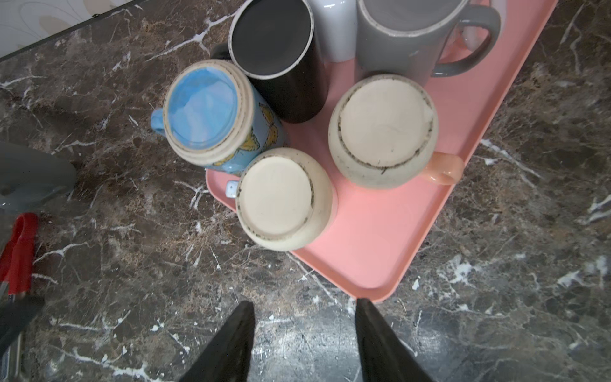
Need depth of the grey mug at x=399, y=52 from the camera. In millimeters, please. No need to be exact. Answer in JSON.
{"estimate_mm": 155}
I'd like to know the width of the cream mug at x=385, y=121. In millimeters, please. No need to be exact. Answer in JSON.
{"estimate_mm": 79}
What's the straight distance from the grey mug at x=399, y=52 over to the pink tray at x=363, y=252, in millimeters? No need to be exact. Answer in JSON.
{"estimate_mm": 184}
